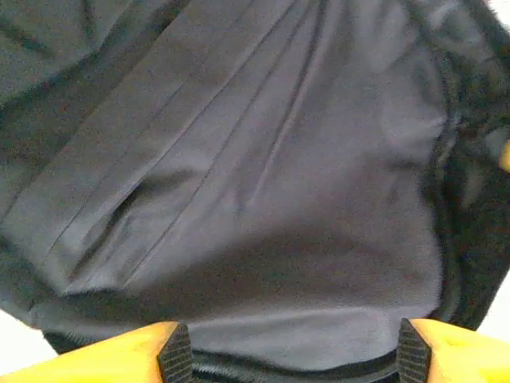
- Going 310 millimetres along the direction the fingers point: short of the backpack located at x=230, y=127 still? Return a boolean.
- False
